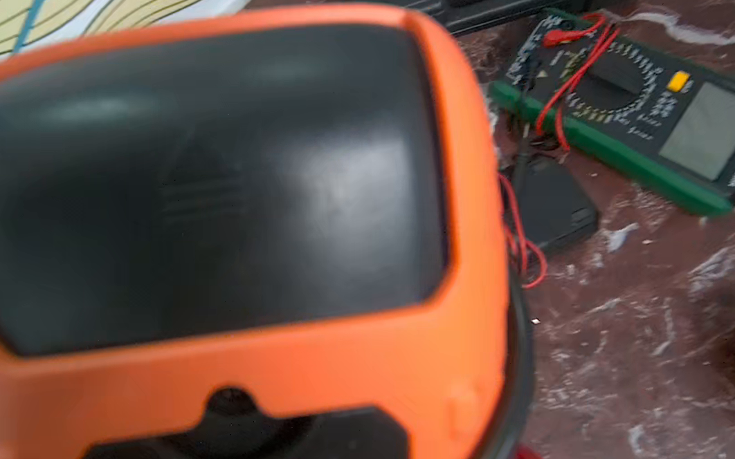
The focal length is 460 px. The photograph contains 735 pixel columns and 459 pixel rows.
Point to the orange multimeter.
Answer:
[208,186]

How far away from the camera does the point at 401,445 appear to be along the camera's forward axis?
0.196ft

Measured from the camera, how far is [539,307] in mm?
371

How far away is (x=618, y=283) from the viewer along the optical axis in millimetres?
373

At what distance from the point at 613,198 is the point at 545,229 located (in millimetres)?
71

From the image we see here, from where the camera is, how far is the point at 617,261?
14.84 inches

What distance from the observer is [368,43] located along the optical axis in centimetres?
5.6

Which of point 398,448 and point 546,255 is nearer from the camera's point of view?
point 398,448

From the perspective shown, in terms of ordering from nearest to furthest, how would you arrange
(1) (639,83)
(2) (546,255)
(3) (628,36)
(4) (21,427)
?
(4) (21,427) → (2) (546,255) → (1) (639,83) → (3) (628,36)

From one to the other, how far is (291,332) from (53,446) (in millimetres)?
32

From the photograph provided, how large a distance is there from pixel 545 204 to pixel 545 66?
10.4 cm

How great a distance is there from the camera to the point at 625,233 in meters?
0.38

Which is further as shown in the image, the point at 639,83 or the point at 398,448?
the point at 639,83

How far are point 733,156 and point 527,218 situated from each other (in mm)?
131

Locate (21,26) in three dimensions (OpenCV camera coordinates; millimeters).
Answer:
(-316, -176, 362)

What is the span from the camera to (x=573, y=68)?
0.39 meters

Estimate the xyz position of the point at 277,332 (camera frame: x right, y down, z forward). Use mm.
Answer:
(-11, 11, 53)

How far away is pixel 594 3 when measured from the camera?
421 millimetres
